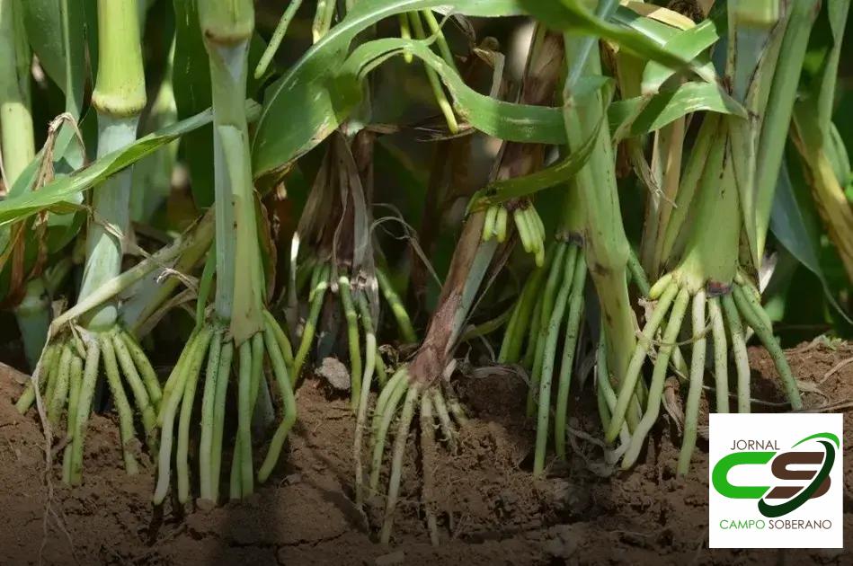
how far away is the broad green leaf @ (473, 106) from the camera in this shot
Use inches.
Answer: 44.8 inches.
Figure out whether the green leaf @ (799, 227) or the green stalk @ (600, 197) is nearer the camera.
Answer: The green stalk.
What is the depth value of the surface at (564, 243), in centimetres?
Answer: 123.5 centimetres.
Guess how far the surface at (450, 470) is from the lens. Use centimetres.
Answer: 119.5 centimetres.
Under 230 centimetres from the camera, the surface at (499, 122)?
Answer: Yes.
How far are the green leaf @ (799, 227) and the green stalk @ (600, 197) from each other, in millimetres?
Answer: 320 millimetres.
